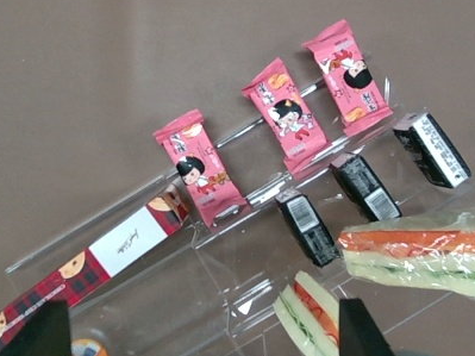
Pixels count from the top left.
- Looking at the image, is the sandwich seen at (458, 251) situated on the gripper's left or right?
= right
- How far away does the sandwich seen at (458, 251) sit from the point where this was shot, in centimeters? No need to be exact. Digits only.
= 35
